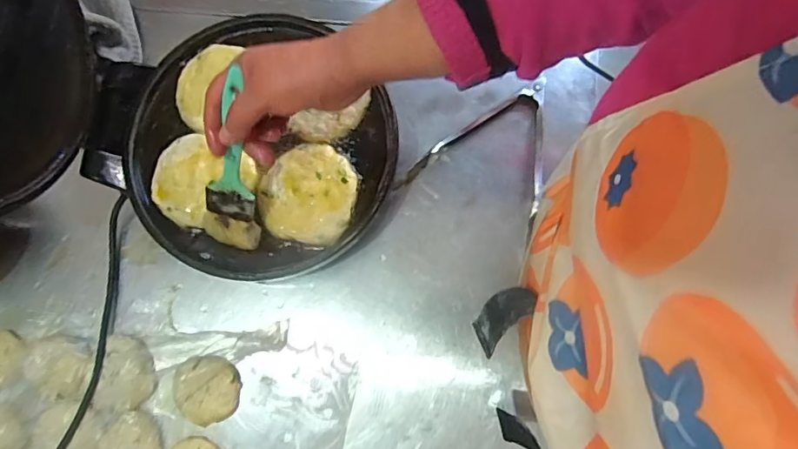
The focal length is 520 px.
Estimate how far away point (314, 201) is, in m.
0.521
